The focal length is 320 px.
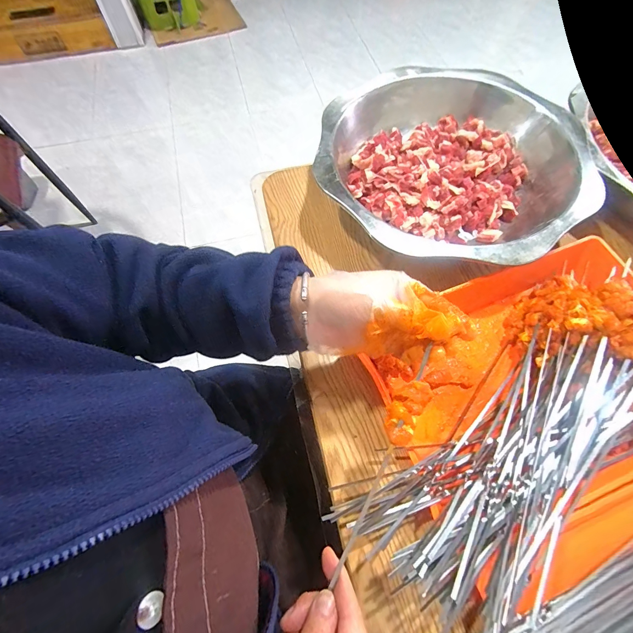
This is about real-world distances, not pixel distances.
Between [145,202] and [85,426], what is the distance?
1.517 meters

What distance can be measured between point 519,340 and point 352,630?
0.324m

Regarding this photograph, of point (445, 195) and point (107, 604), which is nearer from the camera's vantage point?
point (107, 604)

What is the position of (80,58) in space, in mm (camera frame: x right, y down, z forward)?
(-1416, -1547, 1915)

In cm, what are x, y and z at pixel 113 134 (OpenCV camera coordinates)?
(-106.7, -96.0, 168.1)

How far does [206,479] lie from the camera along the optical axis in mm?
205

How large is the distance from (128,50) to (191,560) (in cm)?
274.5

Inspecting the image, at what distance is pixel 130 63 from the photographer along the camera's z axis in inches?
76.80

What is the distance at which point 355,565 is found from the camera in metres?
0.309

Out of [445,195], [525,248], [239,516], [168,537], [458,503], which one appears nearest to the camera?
[168,537]

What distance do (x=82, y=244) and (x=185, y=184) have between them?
136.2 centimetres

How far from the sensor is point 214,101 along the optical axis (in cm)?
173.7

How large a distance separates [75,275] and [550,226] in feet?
1.587

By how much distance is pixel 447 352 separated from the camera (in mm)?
261

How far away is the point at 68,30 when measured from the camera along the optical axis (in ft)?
6.127

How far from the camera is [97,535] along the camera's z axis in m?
0.154

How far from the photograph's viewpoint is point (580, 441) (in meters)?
0.296

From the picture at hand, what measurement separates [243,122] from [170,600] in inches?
75.56

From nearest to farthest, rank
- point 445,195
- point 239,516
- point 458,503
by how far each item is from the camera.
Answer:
1. point 239,516
2. point 458,503
3. point 445,195

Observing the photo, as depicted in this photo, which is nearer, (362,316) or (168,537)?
(168,537)

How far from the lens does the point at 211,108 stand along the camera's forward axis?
5.579ft

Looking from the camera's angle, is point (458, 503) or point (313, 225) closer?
point (458, 503)

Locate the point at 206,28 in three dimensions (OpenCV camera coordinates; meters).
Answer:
(-0.692, -1.813, 2.009)
